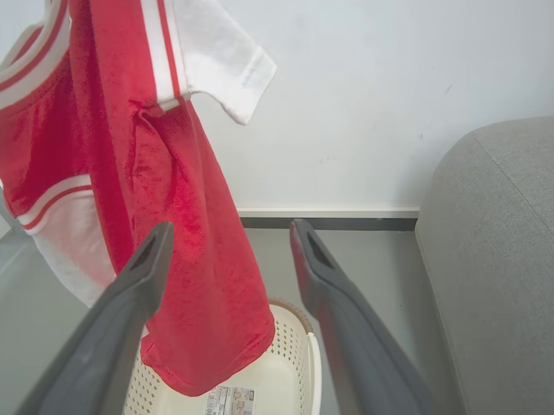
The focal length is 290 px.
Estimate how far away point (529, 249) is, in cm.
29.3
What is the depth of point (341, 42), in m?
0.529
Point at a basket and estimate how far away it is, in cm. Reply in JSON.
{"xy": [282, 375], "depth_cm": 47.6}
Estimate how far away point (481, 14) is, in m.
0.458
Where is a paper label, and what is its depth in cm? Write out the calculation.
Pixel: (229, 399)
Opposite edges: (206, 400), (253, 400)
Span in pixels = 253 - 206 = 47 px
Real span ≈ 7.5 cm
Depth = focal length · real span / span in pixels = 290 · 7.5 / 47 = 46.3 cm
